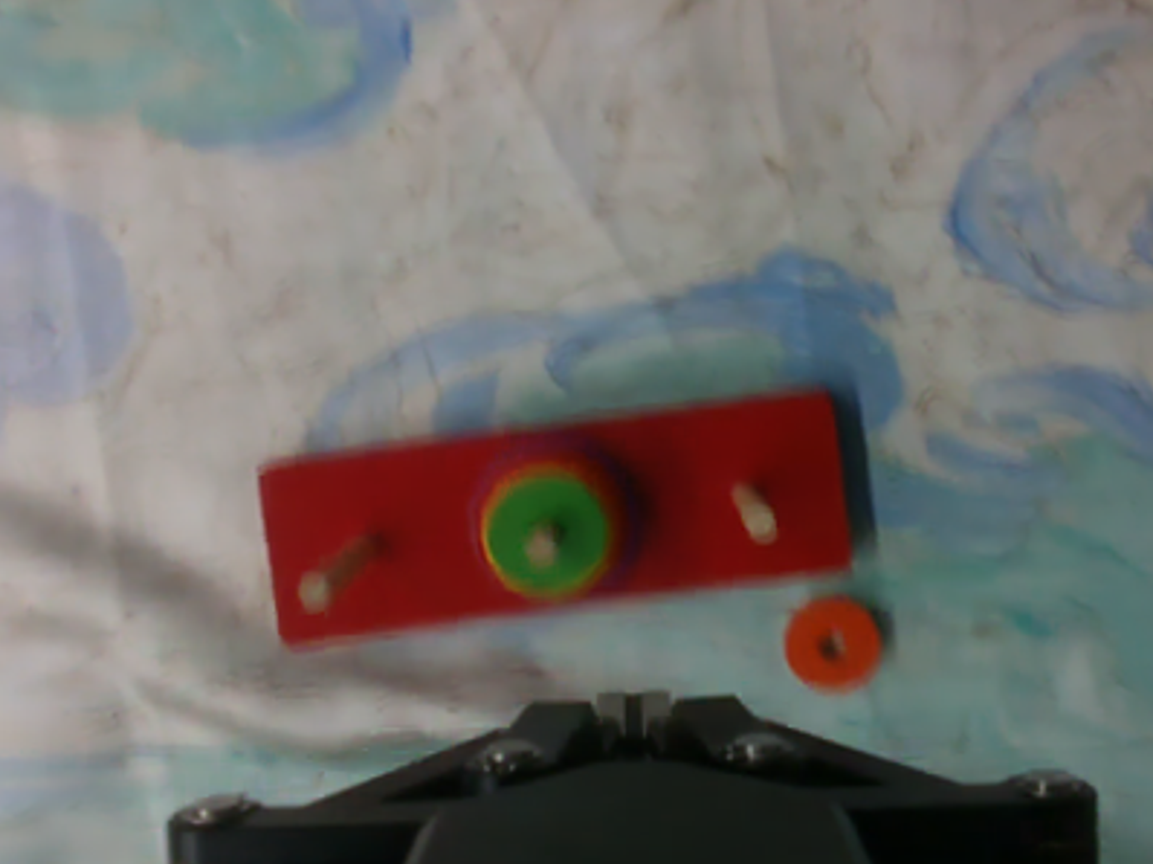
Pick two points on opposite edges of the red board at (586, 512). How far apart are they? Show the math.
Real size ≈ 17.7 cm
Endpoints: (271, 555), (840, 478)
Size in pixels = √((840 - 271)² + (555 - 478)²) = 574 px
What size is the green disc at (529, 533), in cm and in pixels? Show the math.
Real size ≈ 3.8 cm
Endpoints: (482, 533), (615, 533)
Size in pixels = 615 - 482 = 133 px
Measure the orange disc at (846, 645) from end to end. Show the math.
Real size ≈ 3.0 cm
Endpoints: (786, 645), (882, 645)
Size in pixels = 882 - 786 = 96 px
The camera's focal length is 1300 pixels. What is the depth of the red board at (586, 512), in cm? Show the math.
Distance from the camera = focal length × real size / size in pixels = 1300 × 17.7 / 574 = 40.1 cm
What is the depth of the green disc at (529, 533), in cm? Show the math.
Distance from the camera = focal length × real size / size in pixels = 1300 × 3.8 / 133 = 37.1 cm
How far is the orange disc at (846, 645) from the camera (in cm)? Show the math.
Distance from the camera = focal length × real size / size in pixels = 1300 × 3.0 / 96 = 40.6 cm
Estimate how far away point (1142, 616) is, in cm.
41.5
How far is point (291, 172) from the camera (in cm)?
41.2
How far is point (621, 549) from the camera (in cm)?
39.9
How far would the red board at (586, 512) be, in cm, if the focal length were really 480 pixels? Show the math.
Distance from the camera = focal length × real size / size in pixels = 480 × 17.7 / 574 = 14.8 cm
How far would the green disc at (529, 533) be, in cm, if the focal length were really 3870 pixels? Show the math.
Distance from the camera = focal length × real size / size in pixels = 3870 × 3.8 / 133 = 110.6 cm
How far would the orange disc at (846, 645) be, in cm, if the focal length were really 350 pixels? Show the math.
Distance from the camera = focal length × real size / size in pixels = 350 × 3.0 / 96 = 10.9 cm
